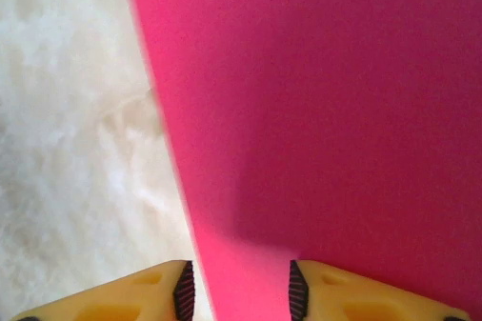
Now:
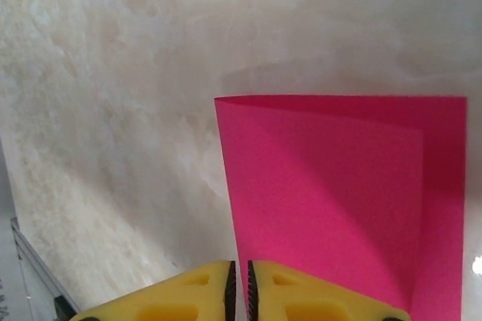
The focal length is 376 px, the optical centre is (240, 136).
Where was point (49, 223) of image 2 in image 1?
out of view
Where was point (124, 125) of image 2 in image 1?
[54, 169]
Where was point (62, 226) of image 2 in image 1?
out of view
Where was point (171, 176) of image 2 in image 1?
[110, 210]
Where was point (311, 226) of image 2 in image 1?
[273, 198]
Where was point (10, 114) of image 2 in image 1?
out of view
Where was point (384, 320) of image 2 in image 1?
on the gripper
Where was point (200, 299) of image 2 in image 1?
on the gripper
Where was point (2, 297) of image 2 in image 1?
out of view
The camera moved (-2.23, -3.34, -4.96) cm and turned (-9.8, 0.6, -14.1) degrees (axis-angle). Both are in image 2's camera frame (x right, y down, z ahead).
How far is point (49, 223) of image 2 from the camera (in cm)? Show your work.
Match in image 1: out of view, so can't triangulate
Estimated depth ≈ 44.7 cm
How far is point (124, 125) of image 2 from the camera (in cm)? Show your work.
Match in image 1: (54, 169)
Lens distortion: small
Corrected for the turn = (54, 169) rotated by (9.8, -0.6, 14.1) degrees = (53, 58)
Disparity in x = 53 − 124 = -71 px
Pixels from centre = 53 − 240 = -187 px
Depth = (focal length × move right − pixels from centre × move ahead) ÷ disparity = (376 × (-2.23) − (-187) × (-4.96)) ÷ (-71) = (-838.48 − 927.52) ÷ (-71) = -1766 ÷ (-71) = 24.9 cm
